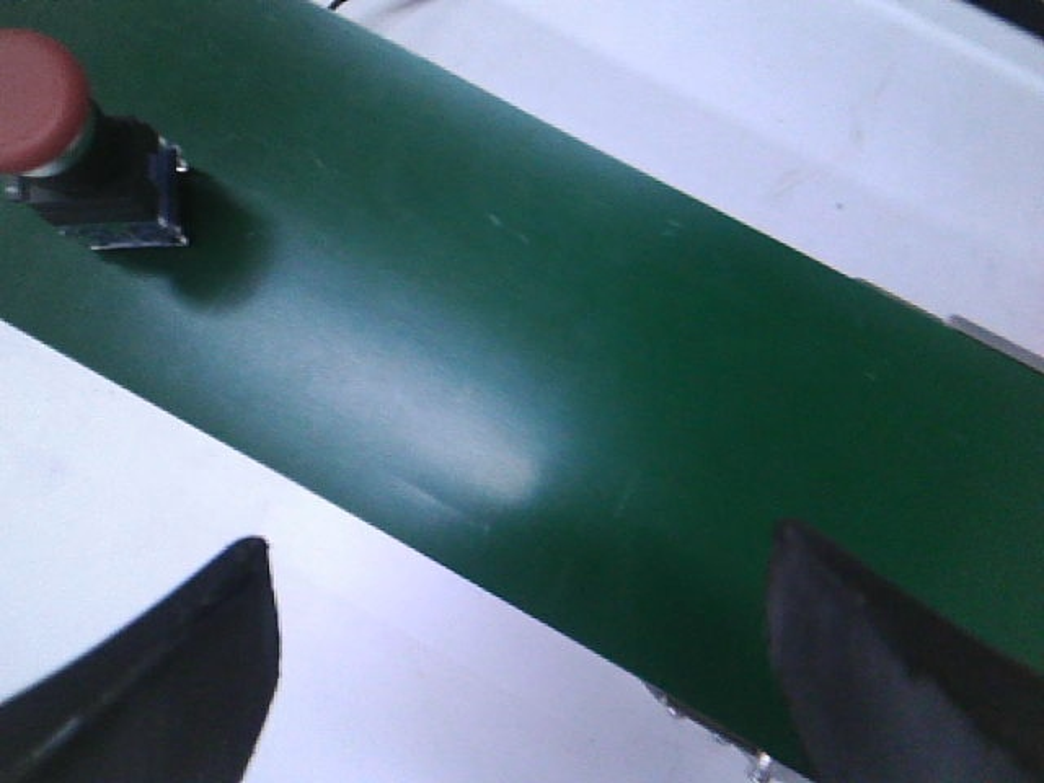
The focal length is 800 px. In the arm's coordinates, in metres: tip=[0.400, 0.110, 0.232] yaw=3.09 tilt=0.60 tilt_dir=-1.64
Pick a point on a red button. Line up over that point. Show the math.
Red button: pixel (44, 90)
Where the gripper would land: (531, 581)
Error right in the image ≈ -0.113 m
Error up in the image ≈ 0.115 m
Image right, in the arm's axes = (cos(yaw), sin(yaw)) = (cos(3.09), sin(3.09)) = (-0.999, 0.052)
Image up, in the arm's axes = (-sin(yaw), cos(yaw)) = (-0.052, -0.999)
Move = error right · image right + error up · image up = -0.113 · (-0.999, 0.052) + 0.115 · (-0.052, -0.999) = (0.107, -0.121) m
New position = tip + move = (0.400, 0.110) + (0.107, -0.121) = (0.507, -0.011) m
Length of the move = √(0.107² + (-0.121)²) = 0.162 m
Lined up before the move (within 0.02 m)? 0.162 ≥ 0.02, so no
